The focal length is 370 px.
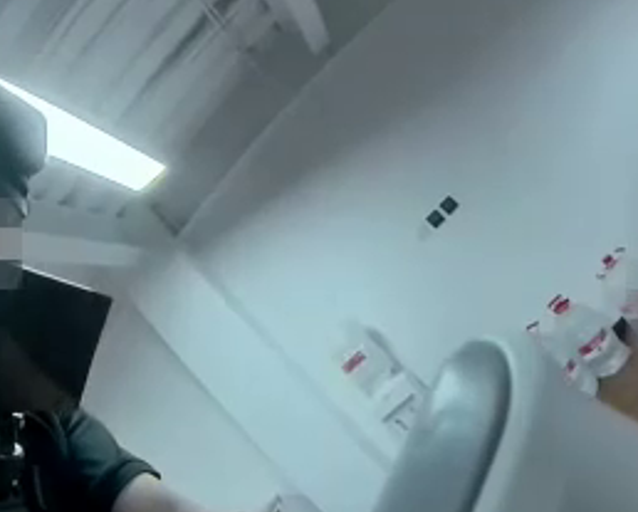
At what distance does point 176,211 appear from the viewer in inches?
103.75

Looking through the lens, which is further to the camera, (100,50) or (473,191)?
(473,191)

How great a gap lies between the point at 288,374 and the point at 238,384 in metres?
0.353

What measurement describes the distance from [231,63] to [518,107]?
181.9 cm

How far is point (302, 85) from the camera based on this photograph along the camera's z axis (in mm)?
2500

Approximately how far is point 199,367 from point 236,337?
35.3 cm

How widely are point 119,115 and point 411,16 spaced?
6.341 ft

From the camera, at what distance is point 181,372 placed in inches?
99.99

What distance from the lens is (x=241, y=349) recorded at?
2.344 meters

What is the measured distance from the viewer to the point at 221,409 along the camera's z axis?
2439 mm

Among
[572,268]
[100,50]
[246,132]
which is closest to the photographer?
[100,50]

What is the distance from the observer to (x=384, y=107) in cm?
238.6

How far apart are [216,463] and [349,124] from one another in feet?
8.359

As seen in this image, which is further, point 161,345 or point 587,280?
point 161,345

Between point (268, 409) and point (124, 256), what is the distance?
1.424 metres

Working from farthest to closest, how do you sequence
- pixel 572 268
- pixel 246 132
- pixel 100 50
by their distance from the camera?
pixel 246 132, pixel 572 268, pixel 100 50

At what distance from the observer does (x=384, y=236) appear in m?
2.326

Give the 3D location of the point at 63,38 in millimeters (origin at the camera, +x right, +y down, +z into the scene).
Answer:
(-1139, -1043, 1466)

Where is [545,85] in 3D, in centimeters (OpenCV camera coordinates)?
(140.1, -113.8, 214.5)

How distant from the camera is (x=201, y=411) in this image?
2.478m

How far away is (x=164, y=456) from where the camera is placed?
8.259 feet

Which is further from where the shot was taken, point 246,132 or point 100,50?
point 246,132

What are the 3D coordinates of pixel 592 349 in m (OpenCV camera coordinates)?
(1.505, 0.451, 1.726)
